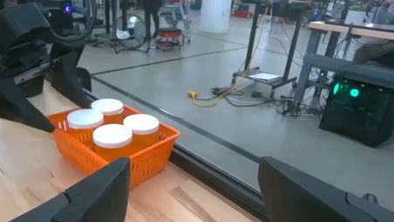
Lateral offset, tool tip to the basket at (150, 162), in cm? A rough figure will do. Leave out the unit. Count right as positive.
-3

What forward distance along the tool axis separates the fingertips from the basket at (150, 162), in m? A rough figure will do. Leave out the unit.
0.21

